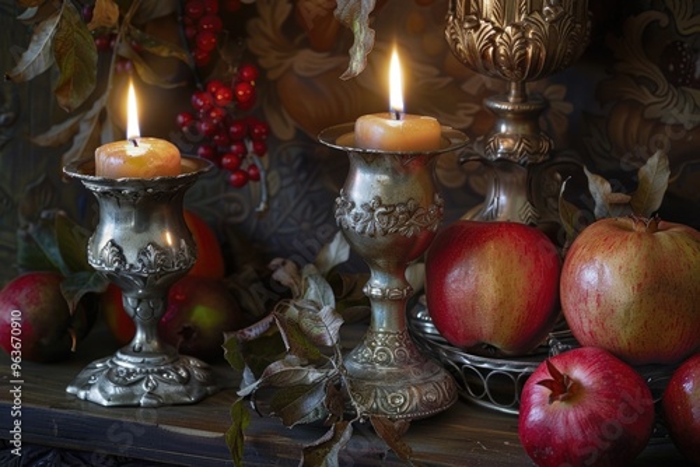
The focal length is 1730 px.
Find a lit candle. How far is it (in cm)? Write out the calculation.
Location: (396, 123)
Endpoints: (389, 66), (416, 150)
Apparent size = sqrt((416 - 389)**2 + (150 - 66)**2) = 88 px
True size ~ 5.1 cm
Depth = focal length * true size / apparent size = 1730 * 5.1 / 88 = 100.3 cm
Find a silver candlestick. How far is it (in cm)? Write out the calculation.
Location: (389, 246)
Endpoints: (384, 151), (398, 417)
Apparent size = sqrt((398 - 384)**2 + (417 - 151)**2) = 266 px
True size ~ 15.7 cm
Depth = focal length * true size / apparent size = 1730 * 15.7 / 266 = 102.1 cm
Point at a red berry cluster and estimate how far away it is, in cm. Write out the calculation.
Location: (227, 126)
Endpoints: (216, 78), (242, 185)
Apparent size = sqrt((242 - 216)**2 + (185 - 78)**2) = 110 px
True size ~ 7.5 cm
Depth = focal length * true size / apparent size = 1730 * 7.5 / 110 = 118.0 cm
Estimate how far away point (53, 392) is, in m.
1.083
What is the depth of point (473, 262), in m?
1.038
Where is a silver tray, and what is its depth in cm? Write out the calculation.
Location: (503, 369)
Endpoints: (416, 344), (662, 386)
Apparent size = sqrt((662 - 416)**2 + (386 - 344)**2) = 250 px
True size ~ 15.4 cm
Depth = focal length * true size / apparent size = 1730 * 15.4 / 250 = 106.6 cm
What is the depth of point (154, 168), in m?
1.029
